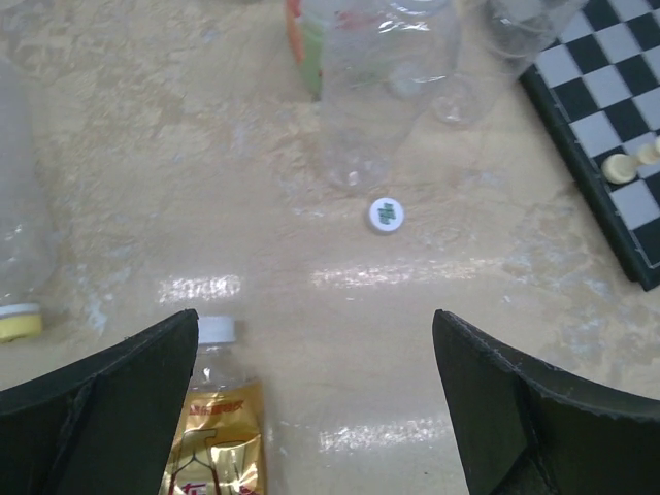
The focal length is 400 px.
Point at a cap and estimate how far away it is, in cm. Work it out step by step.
Position in the image: (217, 329)
Endpoints: (215, 317), (217, 342)
Size in the image = sqrt((217 - 215)^2 + (342 - 317)^2) = 25 px
Physical size ≈ 1.8 cm
Distance from the camera = focal length * physical size / size in the image = 400 * 1.8 / 25 = 28.8 cm
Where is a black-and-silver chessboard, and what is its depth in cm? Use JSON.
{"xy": [592, 87], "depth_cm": 36.4}
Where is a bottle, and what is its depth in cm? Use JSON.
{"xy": [26, 227], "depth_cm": 30.8}
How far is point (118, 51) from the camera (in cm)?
34.5
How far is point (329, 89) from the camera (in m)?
0.218
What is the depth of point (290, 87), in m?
0.354
